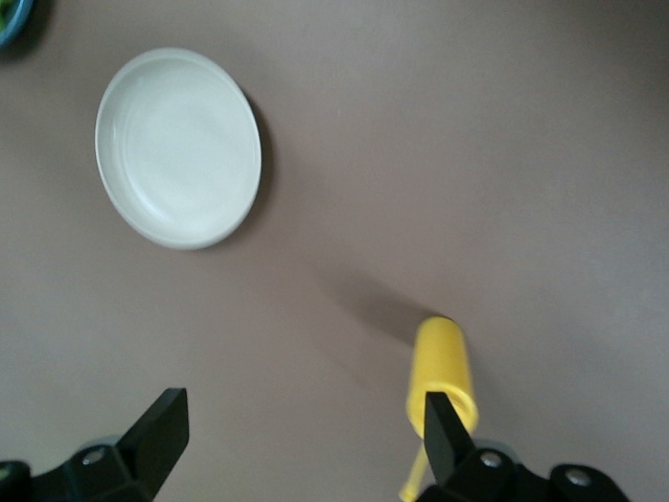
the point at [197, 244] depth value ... 449 millimetres
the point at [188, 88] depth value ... 417 millimetres
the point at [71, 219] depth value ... 502 millimetres
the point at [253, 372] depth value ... 487 millimetres
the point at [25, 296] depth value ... 549 millimetres
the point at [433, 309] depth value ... 415 millimetres
